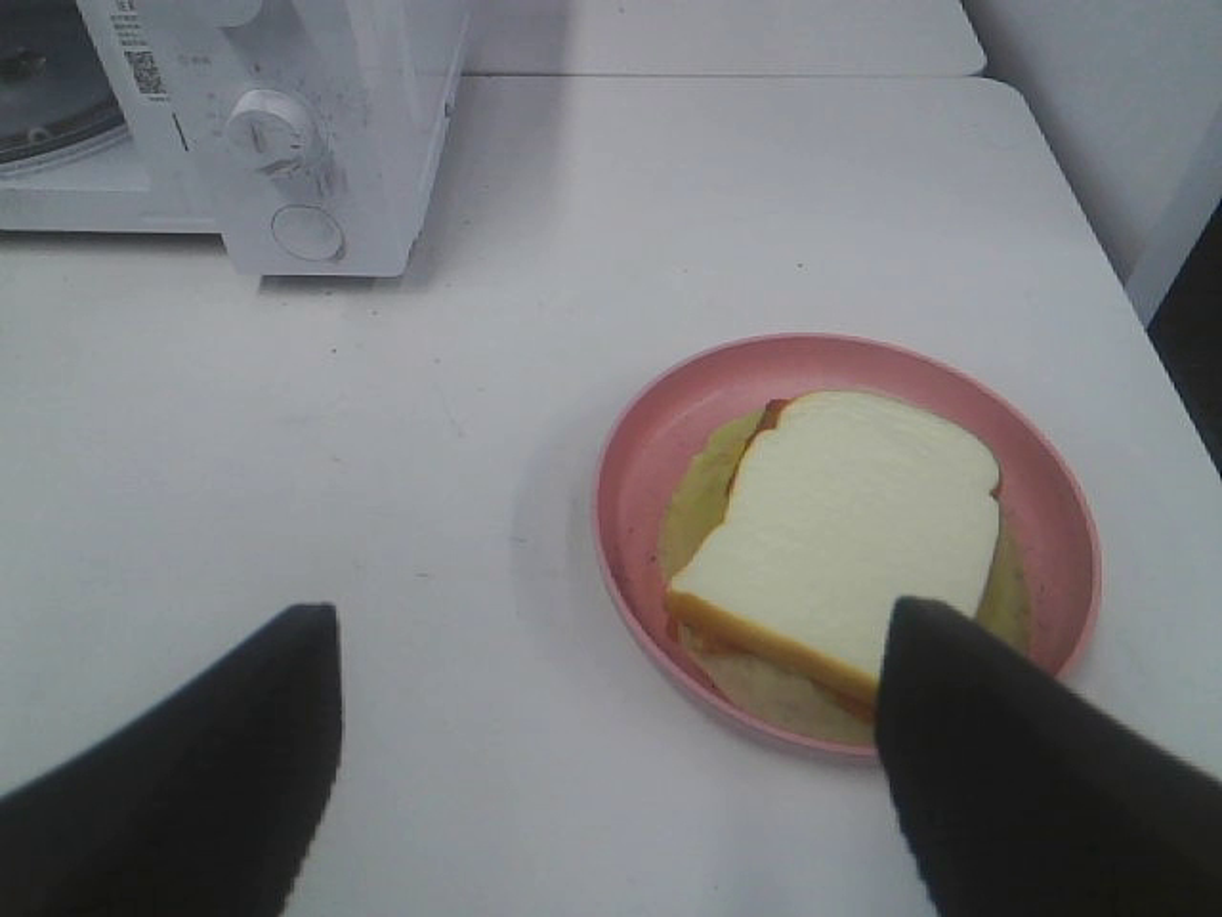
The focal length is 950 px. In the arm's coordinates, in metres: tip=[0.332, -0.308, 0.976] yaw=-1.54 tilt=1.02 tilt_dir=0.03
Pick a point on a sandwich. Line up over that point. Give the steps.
Sandwich: pixel (841, 537)
Where the gripper would land: below the picture
Gap right in the picture ≈ 0.092 m
Gap up in the picture ≈ 0.137 m
Picture right, in the arm's axes = (cos(yaw), sin(yaw)) = (cos(-1.54), sin(-1.54)) = (0.031, -1.000)
Picture up, in the arm's axes = (-sin(yaw), cos(yaw)) = (1.000, 0.031)
Move = gap right × picture right + gap up × picture up = 0.092 × (0.031, -1.000) + 0.137 × (1.000, 0.031) = (0.140, -0.088) m
Goal = tip + move = (0.332, -0.308) + (0.140, -0.088) = (0.472, -0.396) m
Length of the move = √(0.140² + (-0.088)²) = 0.165 m
Lined up before the move (within 0.02 m)? 0.165 ≥ 0.02, so no
